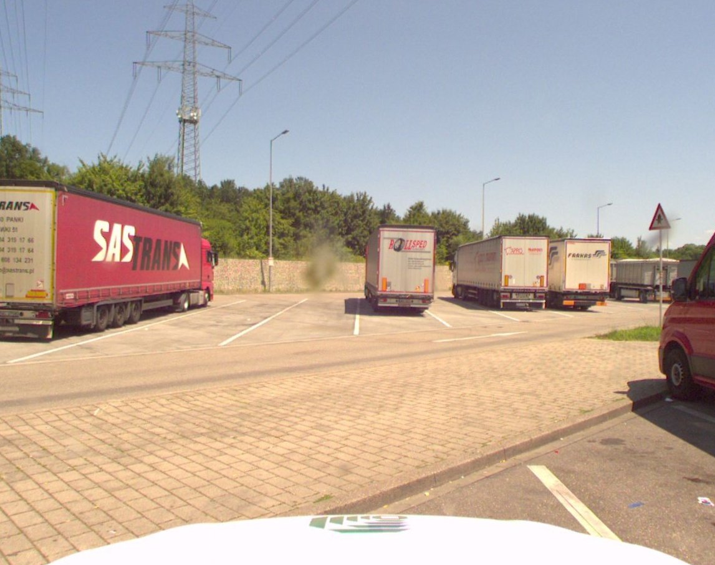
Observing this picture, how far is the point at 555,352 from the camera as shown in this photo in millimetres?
12434

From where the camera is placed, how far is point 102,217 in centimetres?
1764

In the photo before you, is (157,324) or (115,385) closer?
(115,385)

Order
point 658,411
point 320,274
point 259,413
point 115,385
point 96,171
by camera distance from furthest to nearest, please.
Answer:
point 320,274, point 96,171, point 115,385, point 658,411, point 259,413

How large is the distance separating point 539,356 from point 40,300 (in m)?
12.0

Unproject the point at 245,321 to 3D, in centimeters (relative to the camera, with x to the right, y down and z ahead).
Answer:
(-422, 145, 2260)

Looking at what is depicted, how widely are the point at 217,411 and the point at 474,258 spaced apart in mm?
34205

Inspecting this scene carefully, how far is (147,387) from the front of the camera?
347 inches

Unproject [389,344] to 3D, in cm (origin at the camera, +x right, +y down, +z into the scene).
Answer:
(81, 156, 1550)

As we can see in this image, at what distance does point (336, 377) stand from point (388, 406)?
212 cm

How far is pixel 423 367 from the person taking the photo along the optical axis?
10.1m

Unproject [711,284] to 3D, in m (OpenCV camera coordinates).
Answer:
(4.52, 0.02, 7.81)

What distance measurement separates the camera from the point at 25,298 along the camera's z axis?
15.0 m

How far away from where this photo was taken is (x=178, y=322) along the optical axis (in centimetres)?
2165

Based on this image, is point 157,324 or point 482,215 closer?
point 157,324

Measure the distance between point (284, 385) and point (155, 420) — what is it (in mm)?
2333

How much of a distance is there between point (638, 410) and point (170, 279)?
65.1 ft

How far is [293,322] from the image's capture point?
22.6 m

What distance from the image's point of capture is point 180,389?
339 inches

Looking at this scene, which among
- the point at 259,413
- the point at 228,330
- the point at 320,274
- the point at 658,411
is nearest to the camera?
the point at 259,413

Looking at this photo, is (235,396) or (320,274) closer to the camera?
(235,396)

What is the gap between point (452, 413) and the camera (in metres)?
6.66

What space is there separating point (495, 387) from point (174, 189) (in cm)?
4165
